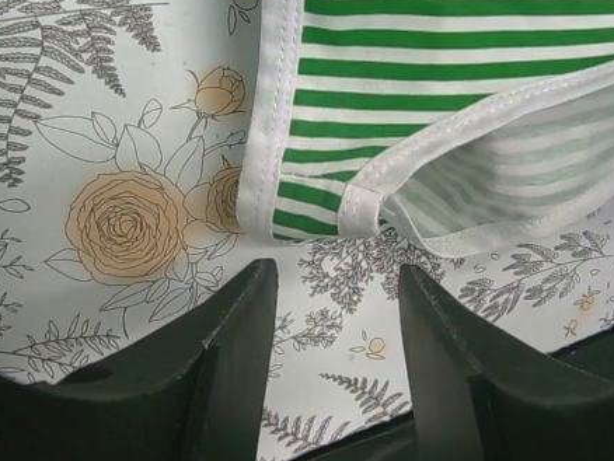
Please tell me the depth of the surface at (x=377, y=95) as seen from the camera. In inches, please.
Somewhere near 6.3 in.

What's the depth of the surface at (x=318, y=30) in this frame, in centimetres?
15.4 cm or so.

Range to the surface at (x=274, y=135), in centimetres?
I'd estimate 16.1 cm.

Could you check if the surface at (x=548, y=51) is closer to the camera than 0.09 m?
no

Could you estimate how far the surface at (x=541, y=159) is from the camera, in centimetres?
Around 19.1 cm.

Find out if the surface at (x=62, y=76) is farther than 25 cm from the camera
no

